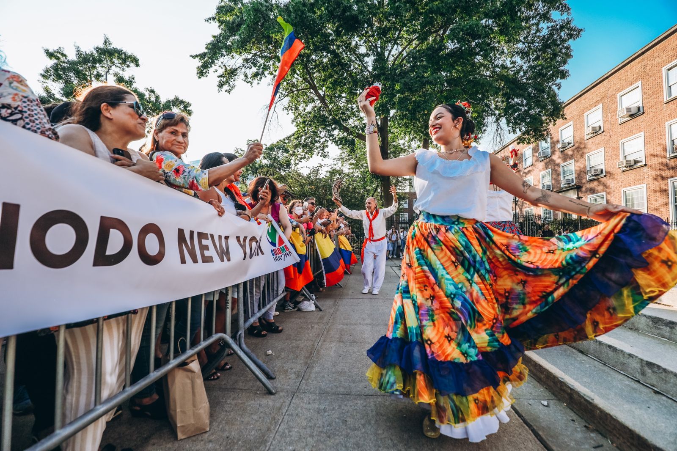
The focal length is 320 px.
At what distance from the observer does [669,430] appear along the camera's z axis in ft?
6.02

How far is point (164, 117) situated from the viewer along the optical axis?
2529 mm

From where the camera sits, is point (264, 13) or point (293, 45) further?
point (264, 13)

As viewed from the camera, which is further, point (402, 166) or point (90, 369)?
point (402, 166)

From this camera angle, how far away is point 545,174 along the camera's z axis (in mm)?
25531

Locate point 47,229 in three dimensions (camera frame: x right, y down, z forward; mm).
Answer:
(-1098, 15, 1197)

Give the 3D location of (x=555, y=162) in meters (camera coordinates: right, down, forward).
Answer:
(16.50, -4.77, 24.12)

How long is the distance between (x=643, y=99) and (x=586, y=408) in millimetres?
22037

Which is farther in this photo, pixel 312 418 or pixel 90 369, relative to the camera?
pixel 312 418

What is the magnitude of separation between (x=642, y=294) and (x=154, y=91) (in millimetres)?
27482

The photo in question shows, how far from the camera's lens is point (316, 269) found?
7090mm

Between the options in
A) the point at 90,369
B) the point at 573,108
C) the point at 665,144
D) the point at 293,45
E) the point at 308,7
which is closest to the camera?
the point at 90,369

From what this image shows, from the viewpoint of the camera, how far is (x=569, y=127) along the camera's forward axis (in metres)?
22.6

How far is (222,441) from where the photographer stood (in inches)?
75.3

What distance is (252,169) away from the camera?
19.2 m

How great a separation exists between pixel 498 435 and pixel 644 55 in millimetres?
23226

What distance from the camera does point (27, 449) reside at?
1137 mm

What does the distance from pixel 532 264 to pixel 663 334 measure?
2.01 m

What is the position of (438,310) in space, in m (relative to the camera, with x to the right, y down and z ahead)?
(0.62, 0.53, 1.98)

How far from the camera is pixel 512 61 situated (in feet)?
44.8

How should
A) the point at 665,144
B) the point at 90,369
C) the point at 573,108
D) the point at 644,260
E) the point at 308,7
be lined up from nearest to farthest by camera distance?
the point at 90,369 → the point at 644,260 → the point at 308,7 → the point at 665,144 → the point at 573,108

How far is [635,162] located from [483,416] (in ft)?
73.3

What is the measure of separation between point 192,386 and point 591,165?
1021 inches
